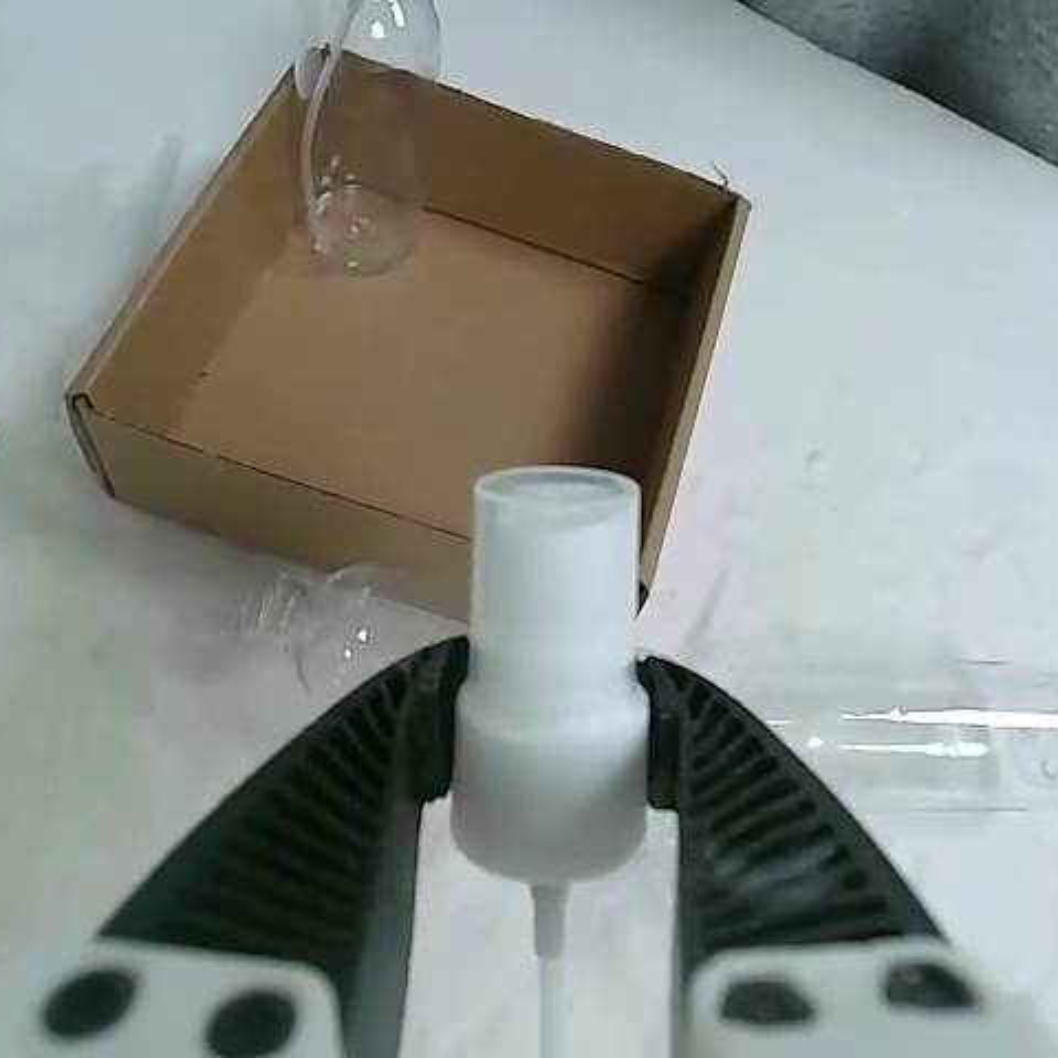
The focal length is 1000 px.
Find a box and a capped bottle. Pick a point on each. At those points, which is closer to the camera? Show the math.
Box: pixel (155, 441), depth: about 25.2 cm
Capped bottle: pixel (364, 166), depth: about 32.2 cm
Comparison: 25.2 < 32.2
Answer: box
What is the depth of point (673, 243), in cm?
34.4
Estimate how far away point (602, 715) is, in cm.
11.8
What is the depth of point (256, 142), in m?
0.297
